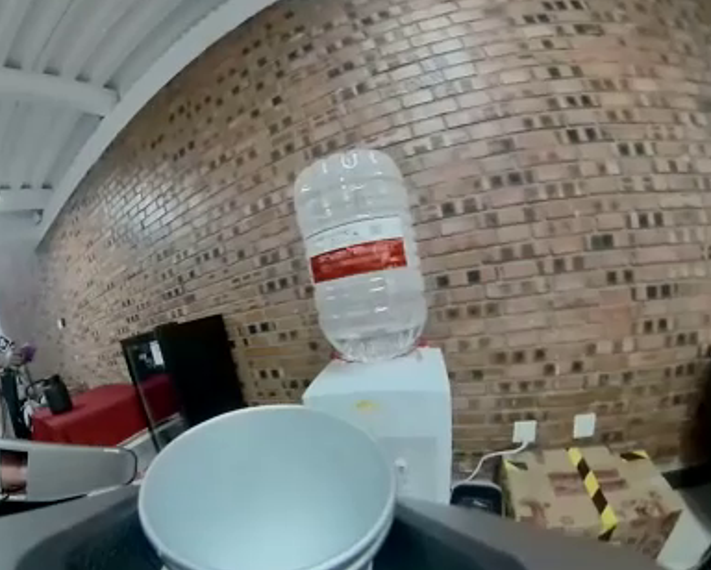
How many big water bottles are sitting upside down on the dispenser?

There is one big water bottle on the dispenser.

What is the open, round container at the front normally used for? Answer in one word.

Drinking

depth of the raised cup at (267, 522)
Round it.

About 7 cm

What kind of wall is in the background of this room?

It is a brick wall with some darker bricks scattered through it.

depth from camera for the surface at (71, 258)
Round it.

About 169 cm

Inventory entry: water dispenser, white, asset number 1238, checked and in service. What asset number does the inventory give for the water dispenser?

The inventory gives the water dispenser's asset number as 1238.

